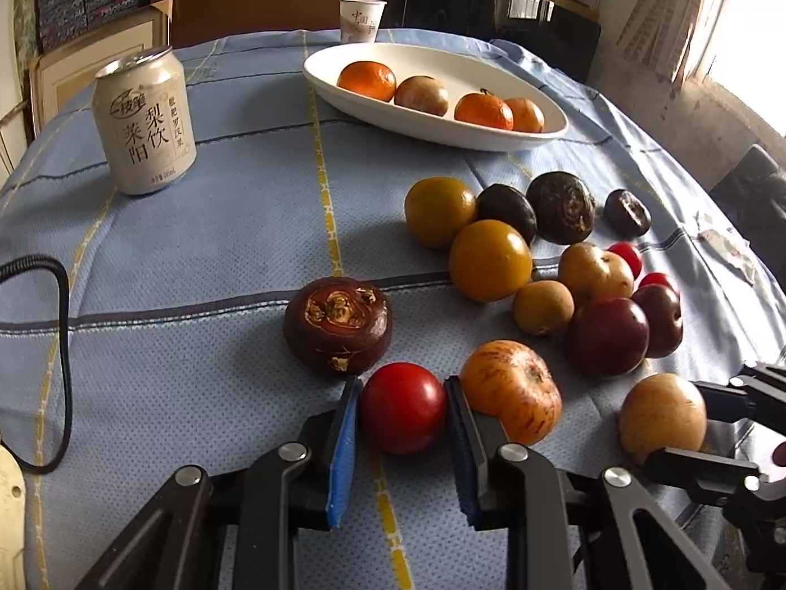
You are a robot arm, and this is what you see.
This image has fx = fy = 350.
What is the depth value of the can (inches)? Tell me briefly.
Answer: Its depth is about 5.0 inches.
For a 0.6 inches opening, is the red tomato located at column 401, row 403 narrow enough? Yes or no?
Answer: No
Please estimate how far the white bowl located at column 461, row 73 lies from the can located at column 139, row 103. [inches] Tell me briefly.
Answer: About 14.0 inches apart.
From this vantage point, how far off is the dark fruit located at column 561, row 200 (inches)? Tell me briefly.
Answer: The depth is 6.3 inches.
